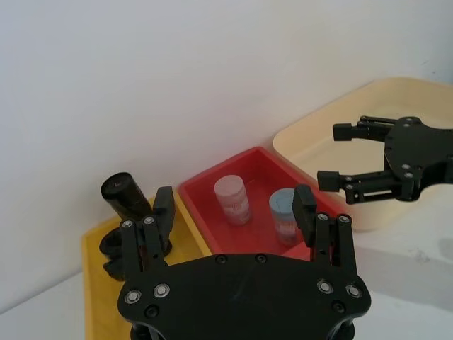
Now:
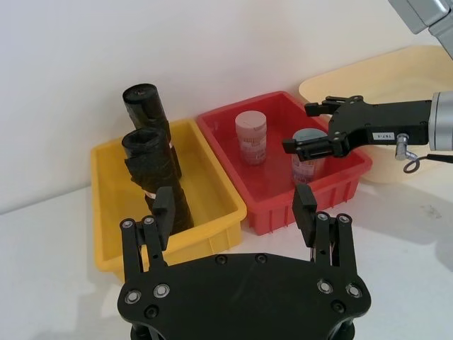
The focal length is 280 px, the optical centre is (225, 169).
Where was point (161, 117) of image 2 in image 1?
[140, 201]
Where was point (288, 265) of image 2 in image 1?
on the gripper
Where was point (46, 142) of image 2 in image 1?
[34, 242]
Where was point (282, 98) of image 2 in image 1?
[258, 155]
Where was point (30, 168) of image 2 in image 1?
[22, 268]
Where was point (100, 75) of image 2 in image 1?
[77, 172]
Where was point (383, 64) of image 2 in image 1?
[353, 101]
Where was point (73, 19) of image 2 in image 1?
[44, 131]
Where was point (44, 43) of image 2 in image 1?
[20, 157]
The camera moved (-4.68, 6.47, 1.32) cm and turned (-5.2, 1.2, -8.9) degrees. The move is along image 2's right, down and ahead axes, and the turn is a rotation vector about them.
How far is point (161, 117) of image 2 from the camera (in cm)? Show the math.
Same point in image 1: (140, 201)
Lens distortion: small
Corrected for the turn = (140, 201) rotated by (5.2, -1.2, 8.9) degrees = (132, 162)
Shift in y = 162 - 117 = 45 px
Pixels from centre = 162 - 169 = -7 px
Depth = (focal length * move down - pixels from centre * move ahead) / shift = (280 * 6.47 - (-7) * 1.32) / 45 = (1811.6 - (-9.24)) / 45 = 1820.84 / 45 = 40.5 cm
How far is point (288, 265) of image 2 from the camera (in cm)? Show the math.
Same point in image 1: it moves with the camera, so can't triangulate
Estimated depth: about 11.6 cm
